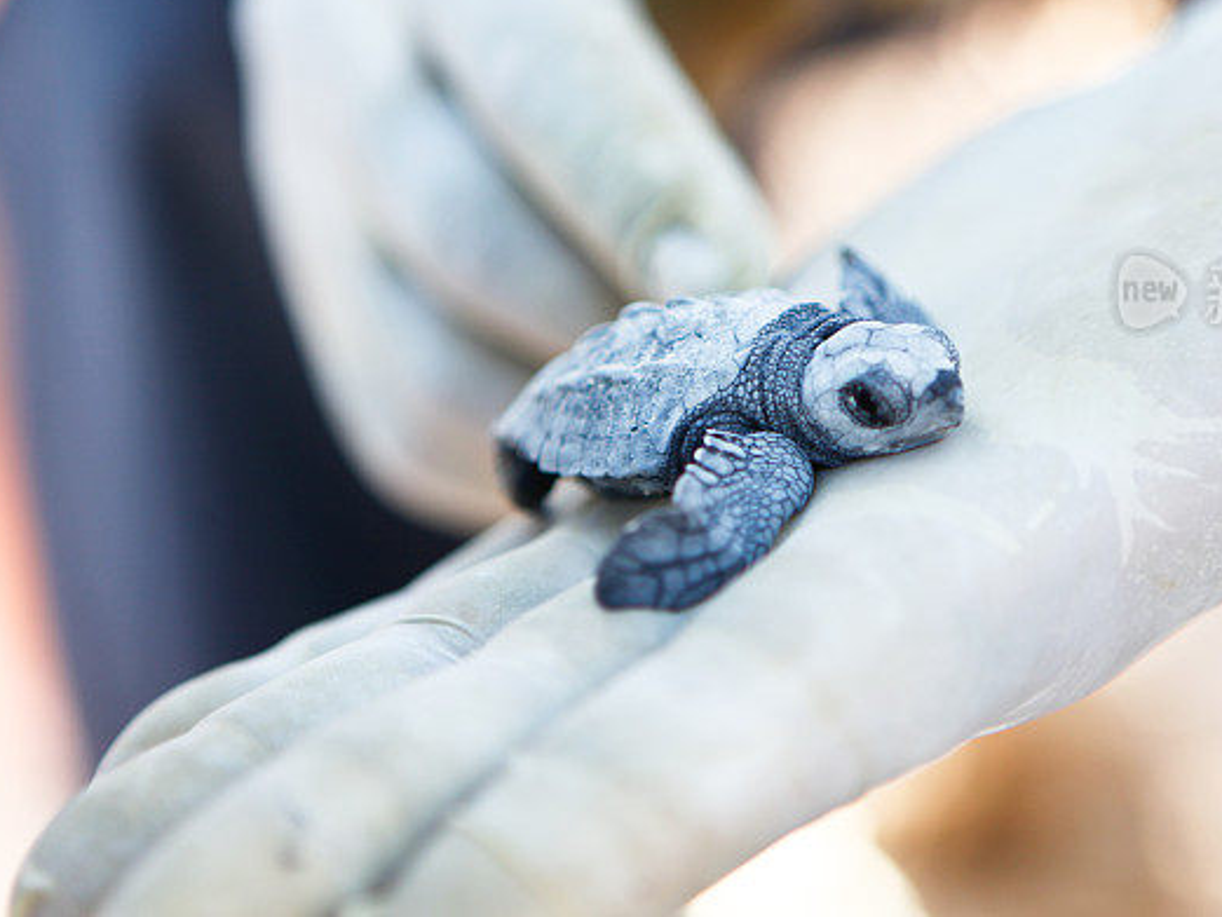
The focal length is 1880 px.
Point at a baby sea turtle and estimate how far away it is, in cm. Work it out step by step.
Position in the image: (725, 418)
Opposite edges: (514, 498), (946, 338)
Span in pixels = sqrt((946 - 514)^2 + (498 - 338)^2) = 461 px
True span ≈ 5.4 cm
Depth = focal length * true span / span in pixels = 1880 * 5.4 / 461 = 22.0 cm
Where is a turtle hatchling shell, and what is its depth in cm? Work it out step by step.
Position in the image: (634, 385)
Opposite edges: (526, 456), (779, 291)
Span in pixels = sqrt((779 - 526)^2 + (456 - 291)^2) = 302 px
True span ≈ 3.7 cm
Depth = focal length * true span / span in pixels = 1880 * 3.7 / 302 = 23.0 cm
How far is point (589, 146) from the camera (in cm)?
26.1
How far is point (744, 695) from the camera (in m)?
0.167
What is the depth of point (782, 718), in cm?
16.6
